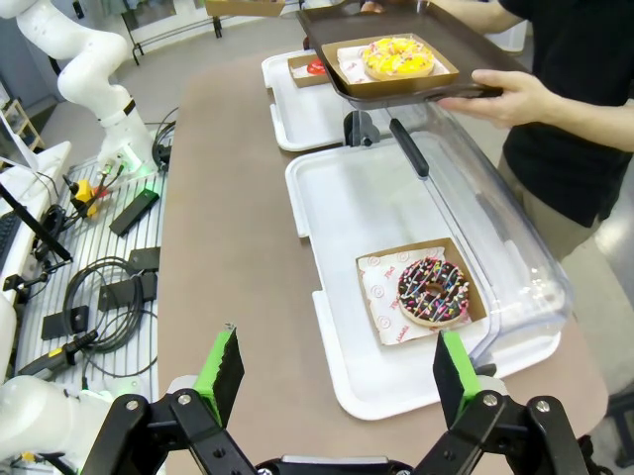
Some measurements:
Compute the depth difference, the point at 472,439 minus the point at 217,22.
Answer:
-3.304 meters
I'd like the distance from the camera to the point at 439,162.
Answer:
0.358 meters
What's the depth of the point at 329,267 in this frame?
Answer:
0.515 meters
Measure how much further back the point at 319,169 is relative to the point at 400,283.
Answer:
0.179 meters
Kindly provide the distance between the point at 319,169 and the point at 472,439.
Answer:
0.582 meters
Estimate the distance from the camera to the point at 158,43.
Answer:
3.543 meters
